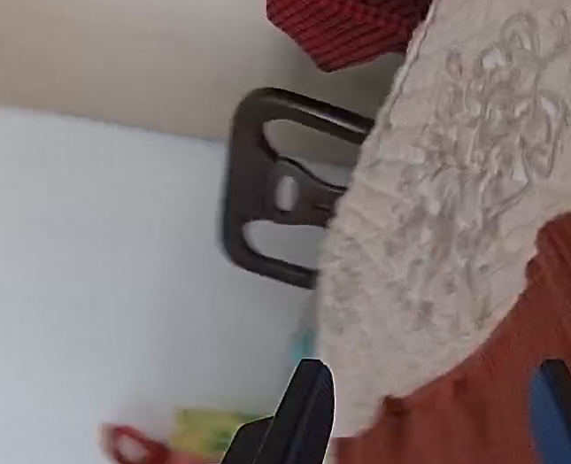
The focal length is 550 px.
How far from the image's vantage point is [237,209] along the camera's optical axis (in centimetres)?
95.4

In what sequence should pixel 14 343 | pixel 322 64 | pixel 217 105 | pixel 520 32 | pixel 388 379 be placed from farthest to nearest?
pixel 217 105 > pixel 14 343 > pixel 322 64 > pixel 388 379 > pixel 520 32

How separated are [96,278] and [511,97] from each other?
1.046 m

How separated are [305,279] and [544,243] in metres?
0.884

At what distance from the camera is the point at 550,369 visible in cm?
9.9

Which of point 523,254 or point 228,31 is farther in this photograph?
point 228,31

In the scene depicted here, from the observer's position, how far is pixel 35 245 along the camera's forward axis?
1134mm

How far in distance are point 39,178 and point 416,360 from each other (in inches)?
45.36

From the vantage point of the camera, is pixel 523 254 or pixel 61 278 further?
pixel 61 278

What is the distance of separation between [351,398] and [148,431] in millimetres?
659

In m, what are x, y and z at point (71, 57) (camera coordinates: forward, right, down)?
(1.158, -0.520, -0.395)

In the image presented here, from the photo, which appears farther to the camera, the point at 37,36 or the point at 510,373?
the point at 37,36

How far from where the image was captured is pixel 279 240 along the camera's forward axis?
3.429ft

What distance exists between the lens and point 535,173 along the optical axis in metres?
0.205

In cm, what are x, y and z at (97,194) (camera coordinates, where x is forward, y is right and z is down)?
(123.1, -44.9, -8.6)

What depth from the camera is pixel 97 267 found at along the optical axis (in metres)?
1.141

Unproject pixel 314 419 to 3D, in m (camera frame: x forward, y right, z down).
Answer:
(0.100, 0.004, 0.036)

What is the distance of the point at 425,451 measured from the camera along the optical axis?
248mm

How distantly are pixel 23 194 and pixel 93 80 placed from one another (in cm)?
31.1

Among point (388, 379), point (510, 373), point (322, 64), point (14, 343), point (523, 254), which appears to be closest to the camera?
point (510, 373)

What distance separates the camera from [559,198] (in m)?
0.182

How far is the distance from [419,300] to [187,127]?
1.090m

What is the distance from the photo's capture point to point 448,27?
0.366 m
